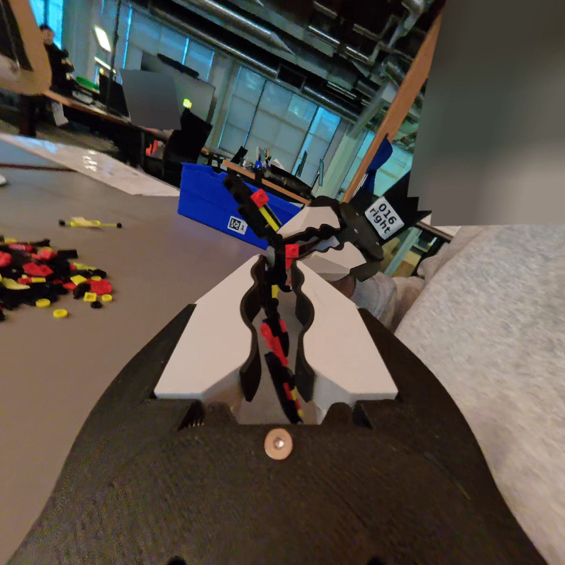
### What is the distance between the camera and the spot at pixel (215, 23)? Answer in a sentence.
In camera coordinates, the spot at pixel (215, 23) has a depth of 4.58m.

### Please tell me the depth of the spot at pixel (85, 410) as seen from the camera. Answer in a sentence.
Looking through the camera, the spot at pixel (85, 410) is about 0.14m away.

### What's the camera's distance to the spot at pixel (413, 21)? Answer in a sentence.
Seen from the camera, the spot at pixel (413, 21) lies at a depth of 2.25m.

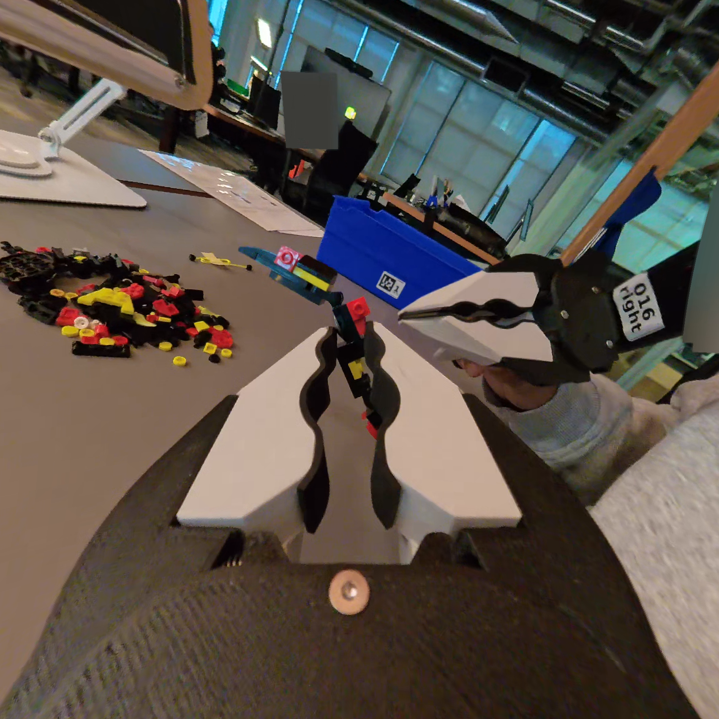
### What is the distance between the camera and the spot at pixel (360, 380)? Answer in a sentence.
In camera coordinates, the spot at pixel (360, 380) has a depth of 0.15m.

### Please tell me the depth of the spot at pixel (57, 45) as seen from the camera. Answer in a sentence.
Looking through the camera, the spot at pixel (57, 45) is about 0.25m away.

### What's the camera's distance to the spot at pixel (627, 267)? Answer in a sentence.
Seen from the camera, the spot at pixel (627, 267) lies at a depth of 4.99m.

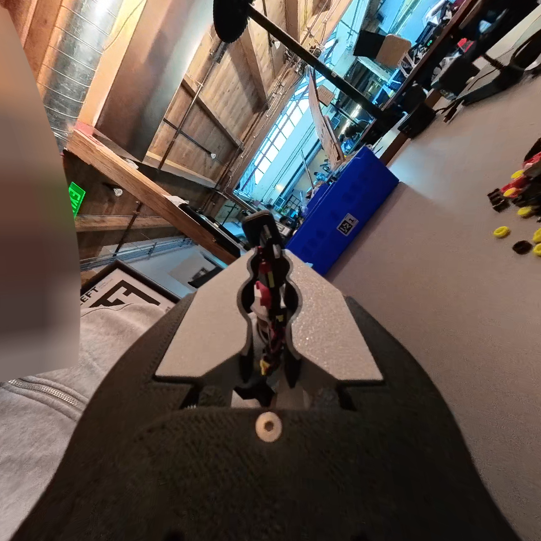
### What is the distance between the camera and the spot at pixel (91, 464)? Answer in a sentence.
In camera coordinates, the spot at pixel (91, 464) has a depth of 0.05m.

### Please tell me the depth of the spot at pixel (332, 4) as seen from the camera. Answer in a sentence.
Looking through the camera, the spot at pixel (332, 4) is about 4.94m away.

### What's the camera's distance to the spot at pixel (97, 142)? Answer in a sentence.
Seen from the camera, the spot at pixel (97, 142) lies at a depth of 2.06m.

